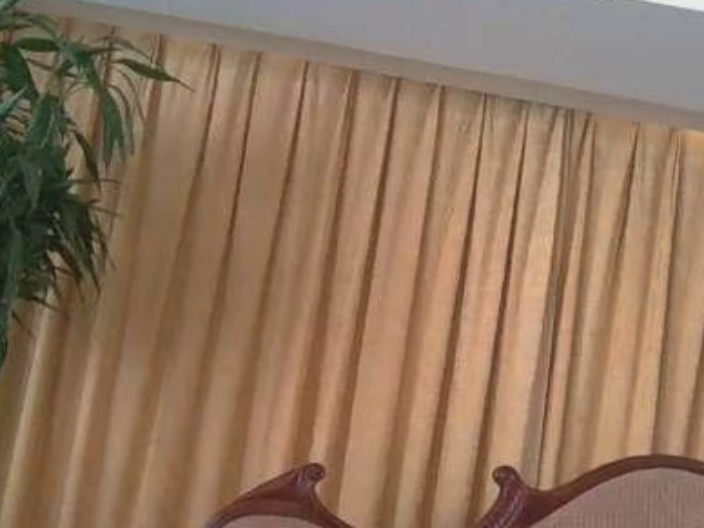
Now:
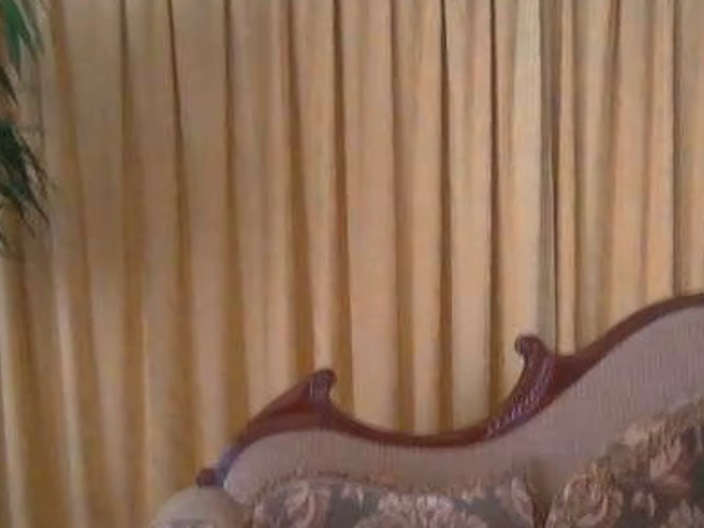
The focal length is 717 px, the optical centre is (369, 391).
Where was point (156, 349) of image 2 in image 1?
[166, 425]
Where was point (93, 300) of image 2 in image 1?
[120, 371]
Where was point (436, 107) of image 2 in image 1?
[457, 260]
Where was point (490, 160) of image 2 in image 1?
[498, 312]
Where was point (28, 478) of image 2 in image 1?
[17, 523]
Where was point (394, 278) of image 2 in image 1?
[395, 401]
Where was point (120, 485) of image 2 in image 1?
out of view
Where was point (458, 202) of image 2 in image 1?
[464, 343]
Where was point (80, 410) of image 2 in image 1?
[83, 469]
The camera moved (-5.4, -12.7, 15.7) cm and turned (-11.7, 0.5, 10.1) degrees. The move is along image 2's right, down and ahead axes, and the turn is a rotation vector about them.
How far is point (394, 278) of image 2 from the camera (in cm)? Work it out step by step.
Match in image 1: (395, 401)
Lens distortion: small
With the camera's turn undone = (395, 401) rotated by (11.7, -0.5, -10.1) degrees = (377, 249)
Shift in y = 249 - 278 = -29 px
Pixels from centre = 249 - 391 = -142 px
Depth = (focal length * move down - pixels from centre * move ahead) / shift = (717 * (-12.7) - (-142) * 15.7) / (-29) = (-9105.9 - (-2229.4)) / (-29) = -6876.5 / (-29) = 237.1 cm
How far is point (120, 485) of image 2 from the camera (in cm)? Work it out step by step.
Match in image 1: out of view, so can't triangulate
Depth by eye ~ 244.0 cm
